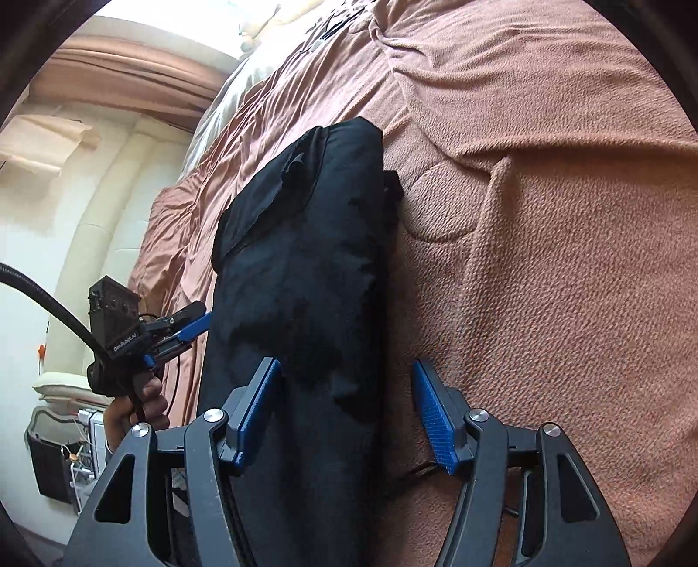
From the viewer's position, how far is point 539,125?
0.09m

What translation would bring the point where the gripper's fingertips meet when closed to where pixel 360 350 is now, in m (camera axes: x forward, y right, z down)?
(-0.026, 0.004, -0.017)

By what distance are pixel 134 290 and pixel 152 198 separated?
0.77m

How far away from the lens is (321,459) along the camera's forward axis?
0.311 ft

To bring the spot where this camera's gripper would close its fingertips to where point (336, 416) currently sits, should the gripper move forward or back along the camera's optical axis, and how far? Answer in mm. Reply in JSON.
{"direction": "back", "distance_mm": 29}

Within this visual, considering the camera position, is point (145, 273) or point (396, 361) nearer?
point (396, 361)

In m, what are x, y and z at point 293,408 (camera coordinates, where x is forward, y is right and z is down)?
(0.107, -0.022, 0.046)

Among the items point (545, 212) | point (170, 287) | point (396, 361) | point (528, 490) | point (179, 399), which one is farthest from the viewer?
point (170, 287)

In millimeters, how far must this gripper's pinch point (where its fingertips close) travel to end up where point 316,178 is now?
99

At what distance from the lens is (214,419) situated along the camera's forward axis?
0.07 meters

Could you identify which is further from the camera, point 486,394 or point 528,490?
point 486,394

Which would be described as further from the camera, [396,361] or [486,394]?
[396,361]

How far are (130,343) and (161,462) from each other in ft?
0.61

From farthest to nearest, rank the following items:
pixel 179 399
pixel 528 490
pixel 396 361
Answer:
pixel 179 399
pixel 396 361
pixel 528 490

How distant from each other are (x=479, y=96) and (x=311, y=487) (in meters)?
0.22

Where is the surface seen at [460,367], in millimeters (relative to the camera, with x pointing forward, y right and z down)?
(100, 45, 27)

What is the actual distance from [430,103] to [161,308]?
0.90m

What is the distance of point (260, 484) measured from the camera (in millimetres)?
96

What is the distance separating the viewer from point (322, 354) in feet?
0.35

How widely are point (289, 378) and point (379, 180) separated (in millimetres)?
99

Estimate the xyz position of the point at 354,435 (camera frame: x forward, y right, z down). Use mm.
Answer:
(96, 3, 52)

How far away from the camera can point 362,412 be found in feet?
0.33

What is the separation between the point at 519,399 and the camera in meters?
0.08

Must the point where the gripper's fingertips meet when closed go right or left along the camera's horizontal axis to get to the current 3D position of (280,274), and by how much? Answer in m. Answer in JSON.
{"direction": "left", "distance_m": 0.032}

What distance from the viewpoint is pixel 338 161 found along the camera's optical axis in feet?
0.42

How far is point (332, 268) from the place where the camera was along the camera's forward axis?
115mm

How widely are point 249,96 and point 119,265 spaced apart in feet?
3.31
